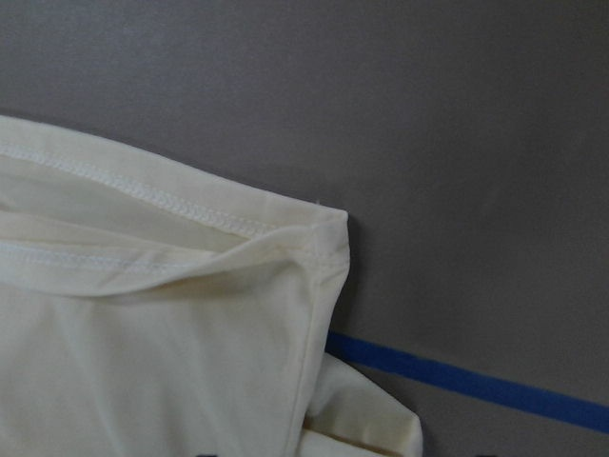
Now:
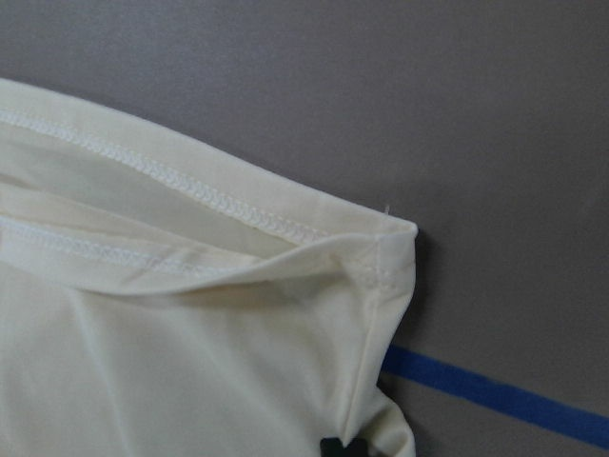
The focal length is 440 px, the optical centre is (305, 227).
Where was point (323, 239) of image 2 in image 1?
[271, 233]
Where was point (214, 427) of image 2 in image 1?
[189, 406]
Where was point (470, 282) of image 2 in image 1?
[395, 258]
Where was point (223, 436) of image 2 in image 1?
[197, 413]
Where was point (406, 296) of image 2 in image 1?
[343, 273]
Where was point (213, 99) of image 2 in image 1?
[170, 121]
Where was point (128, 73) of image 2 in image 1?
[94, 103]
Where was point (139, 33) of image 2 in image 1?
[102, 68]
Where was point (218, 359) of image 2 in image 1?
[188, 345]
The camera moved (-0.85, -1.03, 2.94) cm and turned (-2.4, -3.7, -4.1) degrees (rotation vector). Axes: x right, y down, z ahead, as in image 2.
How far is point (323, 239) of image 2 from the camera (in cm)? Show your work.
Match in image 1: (271, 233)
Lens distortion: small
Without the rotation = (271, 233) rotated by (2.4, 3.7, 4.1) degrees = (300, 213)
Disparity in y = 213 - 239 = -26 px
Pixels from centre = 213 - 227 = -14 px
Depth = (focal length * move down - pixels from centre * move ahead) / disparity = (440 * (-1.03) - (-14) * 2.94) / (-26) = (-453.2 - (-41.16)) / (-26) = -412.04 / (-26) = 15.8 cm
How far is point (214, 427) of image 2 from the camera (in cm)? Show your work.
Match in image 1: (189, 406)
Lens distortion: small
Without the rotation = (189, 406) rotated by (2.4, 3.7, 4.1) degrees = (209, 375)
Disparity in y = 375 - 427 = -52 px
Pixels from centre = 375 - 227 = 148 px
Depth = (focal length * move down - pixels from centre * move ahead) / disparity = (440 * (-1.03) - 148 * 2.94) / (-52) = (-453.2 - 435.12) / (-52) = -888.32 / (-52) = 17.1 cm
